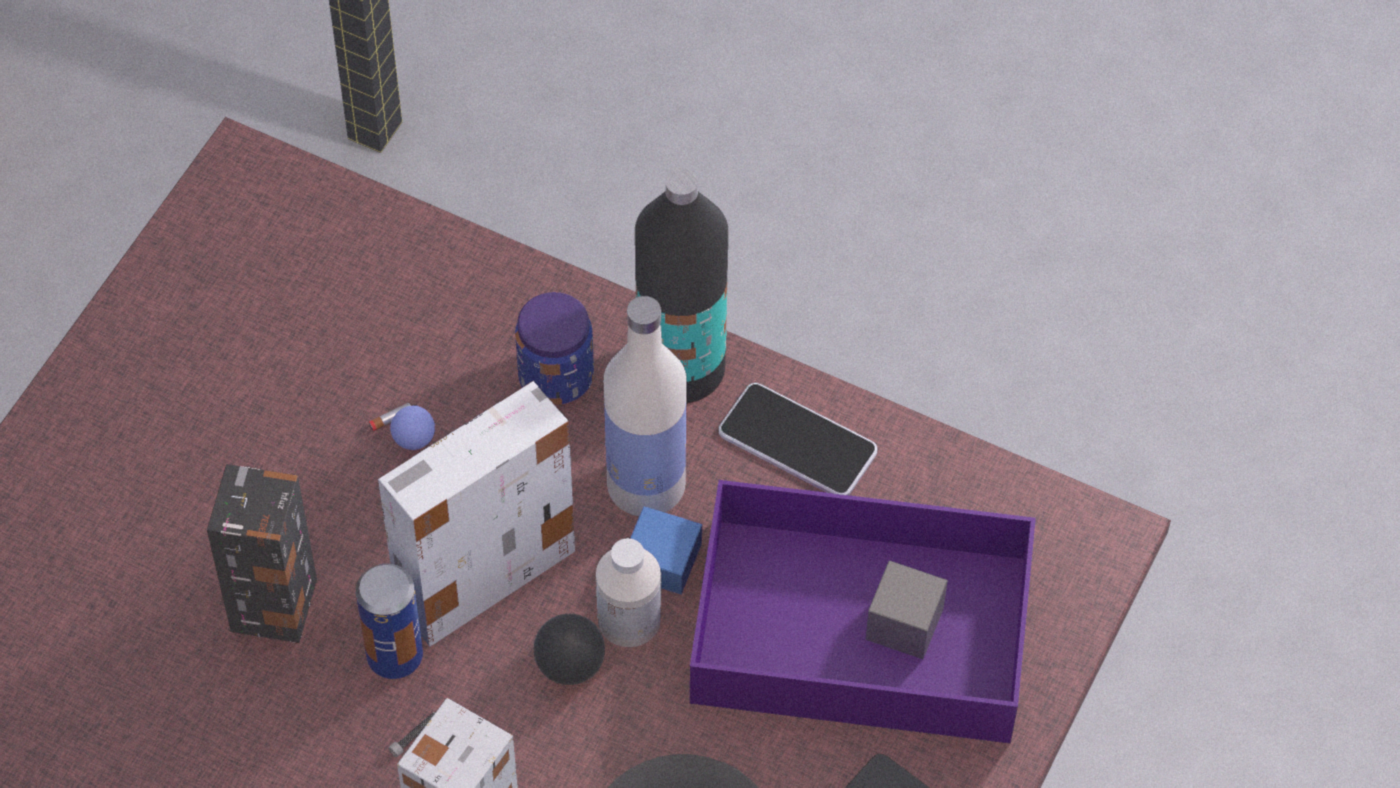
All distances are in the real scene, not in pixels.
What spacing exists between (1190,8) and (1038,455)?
0.792m

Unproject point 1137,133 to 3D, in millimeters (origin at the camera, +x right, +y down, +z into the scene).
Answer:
(610, -363, 4642)

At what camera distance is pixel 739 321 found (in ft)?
14.663

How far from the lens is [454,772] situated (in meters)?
2.832

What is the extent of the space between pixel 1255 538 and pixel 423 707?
5.071 feet

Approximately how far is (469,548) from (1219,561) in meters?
1.517

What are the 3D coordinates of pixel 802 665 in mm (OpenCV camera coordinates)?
(96, 254, 3122)

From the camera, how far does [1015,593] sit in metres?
3.164

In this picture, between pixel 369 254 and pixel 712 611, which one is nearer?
pixel 712 611

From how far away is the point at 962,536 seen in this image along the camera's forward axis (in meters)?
3.165

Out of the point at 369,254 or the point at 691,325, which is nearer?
the point at 691,325

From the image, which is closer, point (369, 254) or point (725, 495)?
point (725, 495)

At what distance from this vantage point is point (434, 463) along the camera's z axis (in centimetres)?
296.5

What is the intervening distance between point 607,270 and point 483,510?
1532 mm

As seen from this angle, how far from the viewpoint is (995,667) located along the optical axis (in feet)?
10.242

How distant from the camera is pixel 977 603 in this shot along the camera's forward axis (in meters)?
3.158

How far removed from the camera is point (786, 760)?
3072mm
